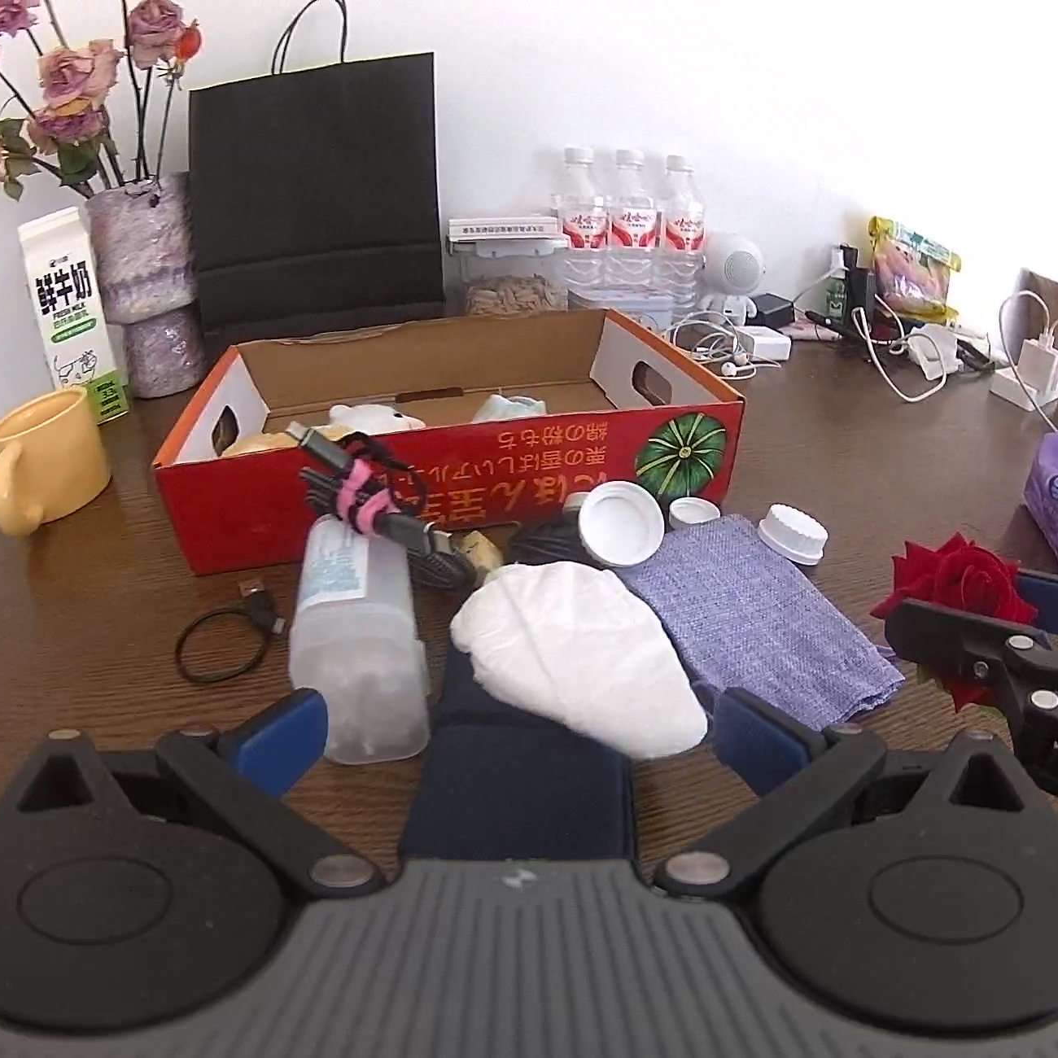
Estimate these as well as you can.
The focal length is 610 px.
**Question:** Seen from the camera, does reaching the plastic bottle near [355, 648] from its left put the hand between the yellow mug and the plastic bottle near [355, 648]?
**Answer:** yes

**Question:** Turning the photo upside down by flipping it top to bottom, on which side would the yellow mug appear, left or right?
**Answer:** left

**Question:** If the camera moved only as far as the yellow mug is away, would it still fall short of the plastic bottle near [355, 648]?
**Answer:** no

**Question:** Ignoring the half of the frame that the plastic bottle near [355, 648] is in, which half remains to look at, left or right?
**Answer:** right

